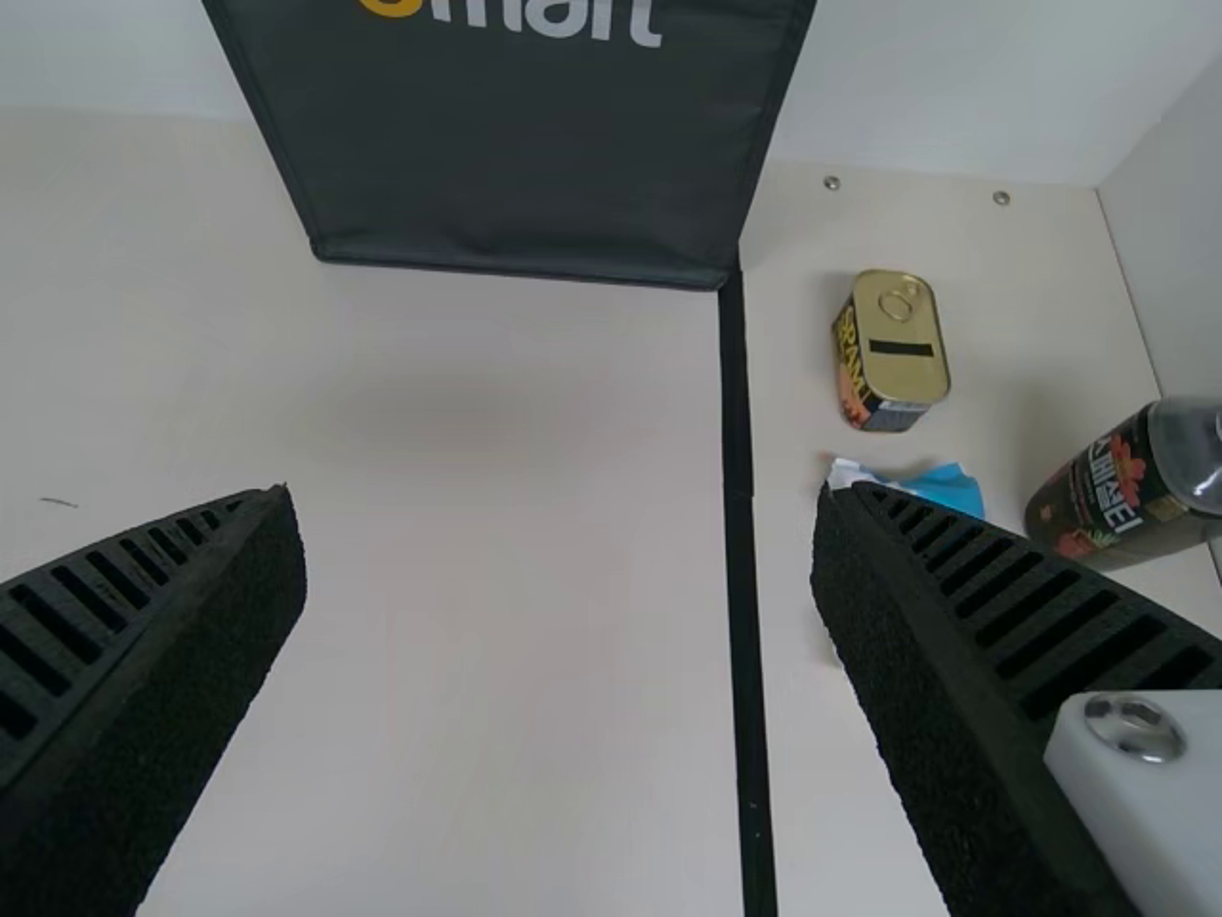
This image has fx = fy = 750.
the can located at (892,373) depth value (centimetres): 46.4
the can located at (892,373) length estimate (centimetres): 10.6
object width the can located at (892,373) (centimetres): 6.4
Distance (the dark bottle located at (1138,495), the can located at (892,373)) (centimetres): 14.6
